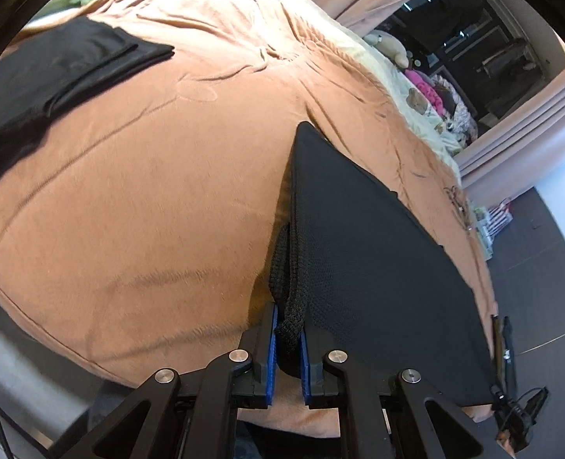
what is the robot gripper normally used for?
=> it's used for grabbing and holding things.
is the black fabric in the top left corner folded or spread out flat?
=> folded
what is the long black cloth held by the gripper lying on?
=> an orange sheet or blanket
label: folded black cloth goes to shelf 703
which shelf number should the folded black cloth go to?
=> shelf 703
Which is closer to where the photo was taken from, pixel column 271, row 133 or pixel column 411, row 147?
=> Pixel column 271, row 133.
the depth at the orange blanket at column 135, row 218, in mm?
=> 142 mm.
